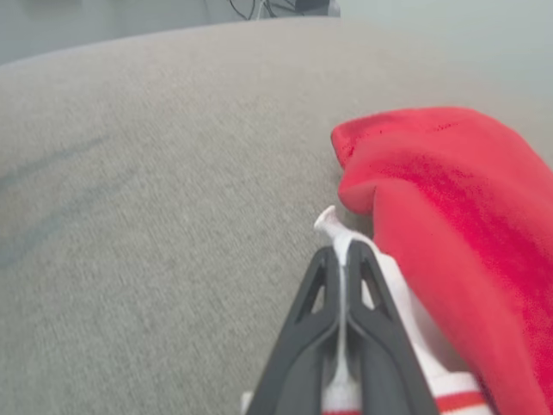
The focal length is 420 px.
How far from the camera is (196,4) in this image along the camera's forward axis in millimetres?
1968

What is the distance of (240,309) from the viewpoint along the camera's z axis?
188 millimetres

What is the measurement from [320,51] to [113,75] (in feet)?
0.623

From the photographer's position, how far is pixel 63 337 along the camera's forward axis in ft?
0.635

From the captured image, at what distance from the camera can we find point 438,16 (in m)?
0.772

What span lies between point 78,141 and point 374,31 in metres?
0.356

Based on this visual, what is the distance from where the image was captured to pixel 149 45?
1.452ft

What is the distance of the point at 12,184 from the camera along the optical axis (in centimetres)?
28.0

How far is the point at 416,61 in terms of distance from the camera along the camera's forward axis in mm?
418

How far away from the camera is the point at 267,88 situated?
0.351 meters

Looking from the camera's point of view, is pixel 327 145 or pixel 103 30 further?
pixel 103 30

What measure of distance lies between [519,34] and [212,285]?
2.228 feet

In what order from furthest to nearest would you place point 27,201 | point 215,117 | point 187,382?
point 215,117
point 27,201
point 187,382

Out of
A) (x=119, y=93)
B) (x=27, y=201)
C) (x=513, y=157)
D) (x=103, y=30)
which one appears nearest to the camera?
(x=513, y=157)

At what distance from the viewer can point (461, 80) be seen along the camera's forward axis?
14.96 inches

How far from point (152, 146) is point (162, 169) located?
28 mm

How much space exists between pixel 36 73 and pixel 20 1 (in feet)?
6.923

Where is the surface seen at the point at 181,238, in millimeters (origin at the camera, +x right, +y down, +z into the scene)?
(-48, 16, 224)

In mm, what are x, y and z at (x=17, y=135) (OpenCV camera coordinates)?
(-181, -50, 323)

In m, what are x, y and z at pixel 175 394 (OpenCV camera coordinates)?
(-0.038, 0.071, 0.165)

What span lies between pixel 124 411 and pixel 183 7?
2.064 meters

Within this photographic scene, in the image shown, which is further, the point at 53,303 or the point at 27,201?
the point at 27,201
